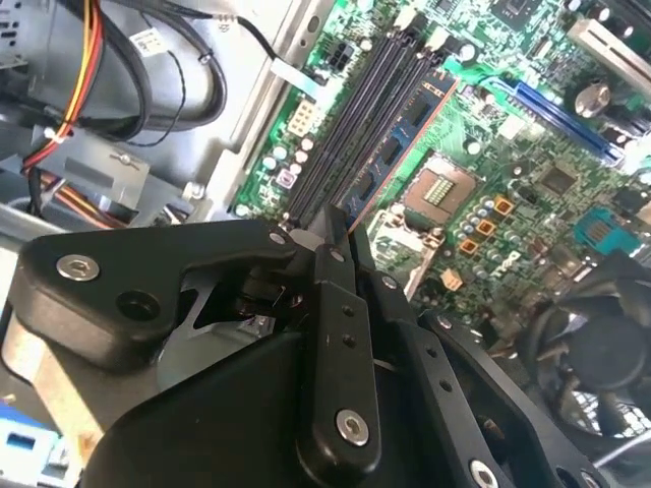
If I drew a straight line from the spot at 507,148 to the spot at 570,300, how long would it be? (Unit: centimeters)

around 10.6 cm

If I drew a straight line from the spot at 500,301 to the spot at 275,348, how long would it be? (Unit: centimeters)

around 28.9 cm

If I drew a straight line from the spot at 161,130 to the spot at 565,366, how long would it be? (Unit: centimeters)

around 29.0 cm

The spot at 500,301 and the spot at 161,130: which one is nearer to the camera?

the spot at 161,130

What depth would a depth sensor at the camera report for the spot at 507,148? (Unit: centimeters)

around 26.1 cm

